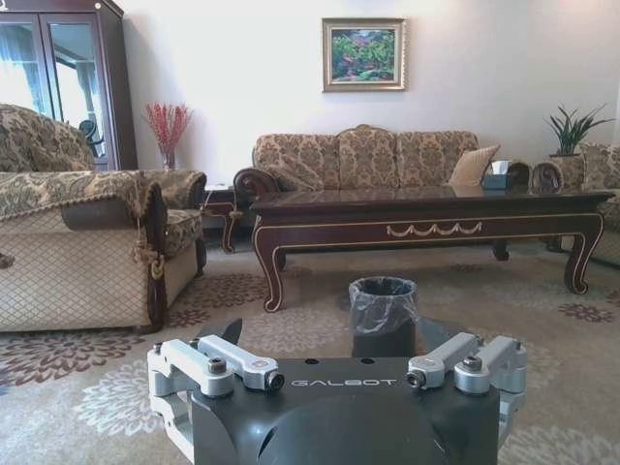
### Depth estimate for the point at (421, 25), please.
355.8cm.

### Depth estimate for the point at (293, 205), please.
168.0cm.

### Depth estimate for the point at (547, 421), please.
98.2cm.

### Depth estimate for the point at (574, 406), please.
104.0cm.

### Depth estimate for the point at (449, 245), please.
301.9cm.

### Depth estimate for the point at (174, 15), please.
341.3cm.

